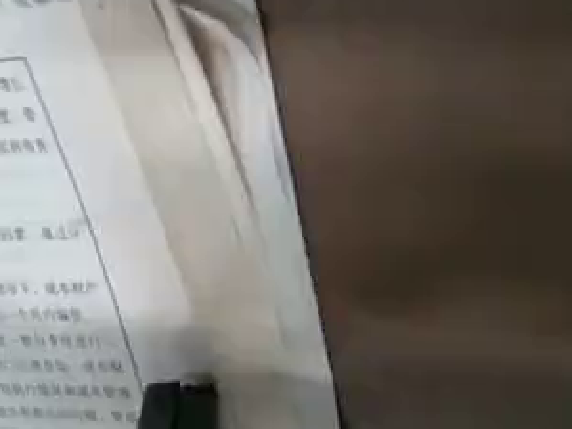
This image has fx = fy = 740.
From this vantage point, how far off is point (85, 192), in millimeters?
about 148 mm
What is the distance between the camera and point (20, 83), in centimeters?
about 14.3 cm
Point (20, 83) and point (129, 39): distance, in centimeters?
about 3.1 cm
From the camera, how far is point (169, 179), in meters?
about 0.133 m
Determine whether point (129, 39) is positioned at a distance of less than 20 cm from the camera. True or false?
true
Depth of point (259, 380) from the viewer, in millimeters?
about 144 mm
